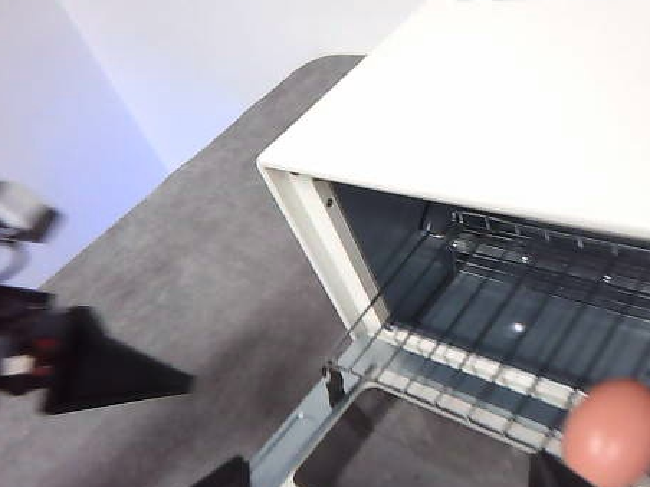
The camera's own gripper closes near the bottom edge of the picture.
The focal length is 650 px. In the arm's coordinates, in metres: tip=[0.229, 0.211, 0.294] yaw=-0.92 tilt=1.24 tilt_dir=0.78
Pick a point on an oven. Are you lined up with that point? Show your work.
Oven: at (607, 107)
Spot straight below the gripper: below the picture
Gap right in the picture ≈ 0.086 m
Gap up in the picture ≈ 0.216 m
Picture right, in the arm's axes = (cos(yaw), sin(yaw)) = (cos(-0.92), sin(-0.92)) = (0.606, -0.796)
Picture up, in the arm's axes = (-sin(yaw), cos(yaw)) = (0.796, 0.606)
Move = gap right × picture right + gap up × picture up = 0.086 × (0.606, -0.796) + 0.216 × (0.796, 0.606) = (0.224, 0.062) m
Target = tip + move = (0.229, 0.211) + (0.224, 0.062) = (0.453, 0.273) m
Distance to move = √(0.224² + 0.062²) = 0.232 m
Lined up (within 0.02 m)? 0.232 ≥ 0.02, so no
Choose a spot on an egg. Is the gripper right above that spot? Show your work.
Egg: at (614, 434)
Spot straight below the gripper: below the picture
Gap right in the picture ≈ 0.053 m
Gap up in the picture ≈ 0.132 m
Picture right, in the arm's axes = (cos(yaw), sin(yaw)) = (cos(-0.92), sin(-0.92)) = (0.606, -0.796)
Picture up, in the arm's axes = (-sin(yaw), cos(yaw)) = (0.796, 0.606)
Move = gap right × picture right + gap up × picture up = 0.053 × (0.606, -0.796) + 0.132 × (0.796, 0.606) = (0.137, 0.038) m
Target = tip + move = (0.229, 0.211) + (0.137, 0.038) = (0.366, 0.249) m
Distance to move = √(0.137² + 0.038²) = 0.142 m
Lined up (within 0.02 m)? 0.142 ≥ 0.02, so no
